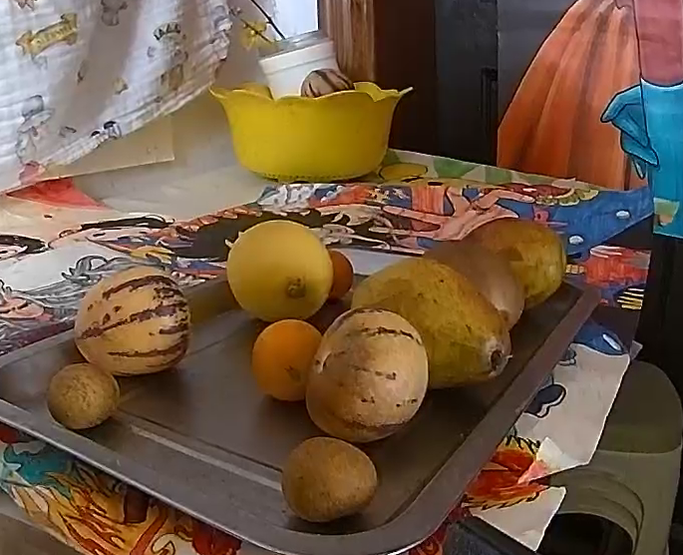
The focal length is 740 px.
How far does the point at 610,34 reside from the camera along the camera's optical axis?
983 millimetres

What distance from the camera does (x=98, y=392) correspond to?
0.884ft

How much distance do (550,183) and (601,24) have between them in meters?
0.33

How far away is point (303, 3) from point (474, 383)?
0.74m

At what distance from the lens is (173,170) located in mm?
816

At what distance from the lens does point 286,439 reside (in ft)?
0.91

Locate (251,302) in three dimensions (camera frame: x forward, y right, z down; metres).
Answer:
(0.386, -0.047, 0.013)

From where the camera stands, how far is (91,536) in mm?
202

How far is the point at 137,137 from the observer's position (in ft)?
2.47

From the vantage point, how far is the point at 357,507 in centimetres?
22.1

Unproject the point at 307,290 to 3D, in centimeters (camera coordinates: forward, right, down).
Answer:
(38.1, -1.7, 0.7)

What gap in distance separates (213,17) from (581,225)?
1.571ft

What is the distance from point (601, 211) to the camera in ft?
1.88

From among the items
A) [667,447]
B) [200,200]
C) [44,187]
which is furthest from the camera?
[667,447]

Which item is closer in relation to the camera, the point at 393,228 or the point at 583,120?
the point at 393,228

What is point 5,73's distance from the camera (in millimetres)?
555

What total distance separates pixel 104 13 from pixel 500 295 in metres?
0.53

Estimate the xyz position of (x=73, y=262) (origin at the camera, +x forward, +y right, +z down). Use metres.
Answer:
(0.474, -0.177, -0.012)

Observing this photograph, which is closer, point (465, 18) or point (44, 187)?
point (44, 187)

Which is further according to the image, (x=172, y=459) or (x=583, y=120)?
(x=583, y=120)

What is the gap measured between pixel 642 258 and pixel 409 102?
592 millimetres

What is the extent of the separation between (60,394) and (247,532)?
0.11 meters

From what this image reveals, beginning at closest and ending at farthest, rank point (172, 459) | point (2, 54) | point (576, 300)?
point (172, 459), point (576, 300), point (2, 54)
